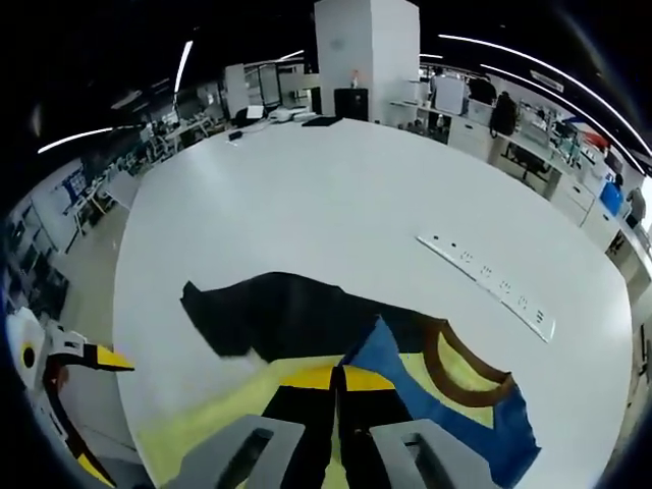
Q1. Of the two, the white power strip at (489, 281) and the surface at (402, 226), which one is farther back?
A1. The surface at (402, 226) sits farther back.

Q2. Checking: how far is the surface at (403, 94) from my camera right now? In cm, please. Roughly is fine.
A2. I'd say 171 centimetres.

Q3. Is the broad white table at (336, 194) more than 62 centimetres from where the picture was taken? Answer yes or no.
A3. No.

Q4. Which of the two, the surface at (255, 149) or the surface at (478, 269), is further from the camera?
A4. The farther one is the surface at (255, 149).

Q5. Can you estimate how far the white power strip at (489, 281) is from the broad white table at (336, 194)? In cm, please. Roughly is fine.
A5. It's about 34 centimetres.

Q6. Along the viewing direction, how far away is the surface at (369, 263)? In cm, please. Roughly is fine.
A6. Somewhere near 31 centimetres.

